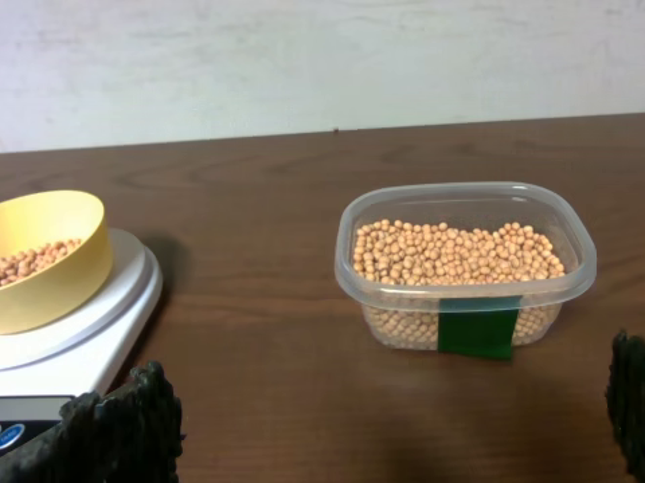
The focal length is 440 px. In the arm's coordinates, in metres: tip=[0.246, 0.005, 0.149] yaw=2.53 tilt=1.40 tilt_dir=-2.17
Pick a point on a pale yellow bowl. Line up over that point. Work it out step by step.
Pale yellow bowl: at (30, 220)
Where the gripper would land: below the picture
Error right in the picture ~ -0.275 m
Error up in the picture ~ 0.223 m
Picture right, in the arm's axes = (cos(yaw), sin(yaw)) = (cos(2.53), sin(2.53)) = (-0.819, 0.574)
Picture up, in the arm's axes = (-sin(yaw), cos(yaw)) = (-0.574, -0.819)
Move = error right * picture right + error up * picture up = -0.275 * (-0.819, 0.574) + 0.223 * (-0.574, -0.819) = (0.097, -0.340) m
New position = tip + move = (0.246, 0.005) + (0.097, -0.340) = (0.343, -0.335) m
Length of the move = sqrt(0.097**2 + (-0.340)**2) = 0.354 m
Lined up already (within 0.02 m)? 0.354 >= 0.02, so no
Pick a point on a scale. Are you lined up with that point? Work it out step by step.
Scale: at (22, 373)
Where the gripper would land: below the picture
Error right in the picture ~ -0.233 m
Error up in the picture ~ 0.119 m
Picture right, in the arm's axes = (cos(yaw), sin(yaw)) = (cos(2.53), sin(2.53)) = (-0.819, 0.574)
Picture up, in the arm's axes = (-sin(yaw), cos(yaw)) = (-0.574, -0.819)
Move = error right * picture right + error up * picture up = -0.233 * (-0.819, 0.574) + 0.119 * (-0.574, -0.819) = (0.123, -0.231) m
New position = tip + move = (0.246, 0.005) + (0.123, -0.231) = (0.369, -0.226) m
Length of the move = sqrt(0.123**2 + (-0.231)**2) = 0.262 m
Lined up (within 0.02 m)? 0.262 >= 0.02, so no
